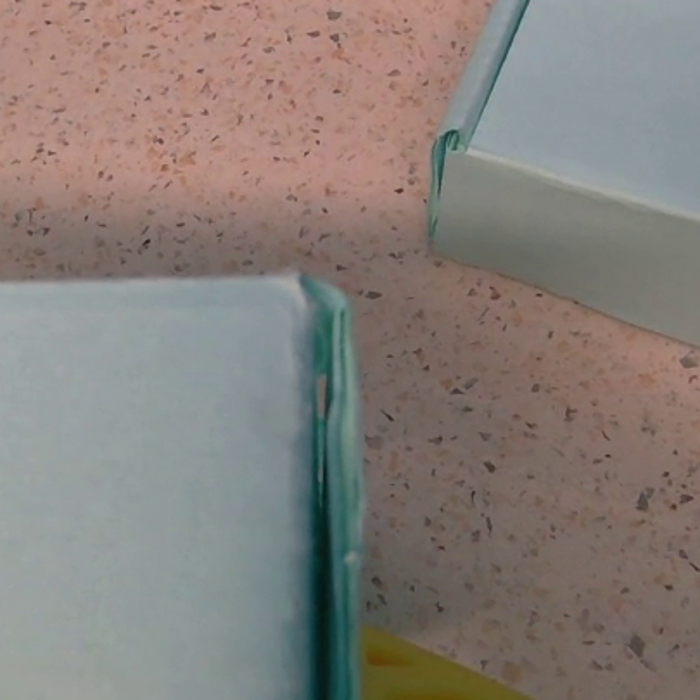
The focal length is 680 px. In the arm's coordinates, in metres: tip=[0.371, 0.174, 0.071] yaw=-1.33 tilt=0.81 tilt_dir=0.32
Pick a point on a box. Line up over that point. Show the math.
Box: at (645, 159)
Where the gripper would land: (318, 664)
Error right in the picture: about 0.065 m
Error up in the picture: about 0.092 m
Picture right, in the arm's axes = (cos(yaw), sin(yaw)) = (cos(-1.33), sin(-1.33)) = (0.238, -0.971)
Picture up, in the arm's axes = (-sin(yaw), cos(yaw)) = (0.971, 0.238)
Move = error right * picture right + error up * picture up = 0.065 * (0.238, -0.971) + 0.092 * (0.971, 0.238) = (0.105, -0.041) m
Target = tip + move = (0.371, 0.174) + (0.105, -0.041) = (0.476, 0.133) m
Distance to move = sqrt(0.105^2 + (-0.041)^2) = 0.113 m
Lined up before the move (within 0.02 m)? 0.113 >= 0.02, so no
